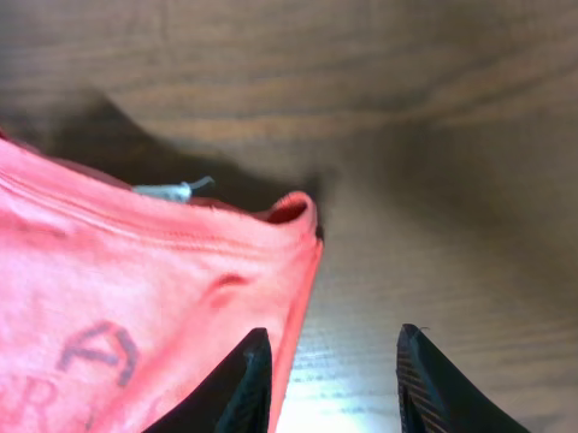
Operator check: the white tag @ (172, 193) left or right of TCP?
left
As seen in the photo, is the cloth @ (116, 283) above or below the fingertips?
above
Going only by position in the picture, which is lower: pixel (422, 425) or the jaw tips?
pixel (422, 425)
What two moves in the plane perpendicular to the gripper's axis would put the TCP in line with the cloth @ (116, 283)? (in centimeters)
10.5 centimeters left and 3.8 centimeters down
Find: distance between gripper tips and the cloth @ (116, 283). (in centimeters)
14.1 centimeters
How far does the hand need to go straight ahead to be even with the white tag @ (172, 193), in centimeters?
11.1 centimeters
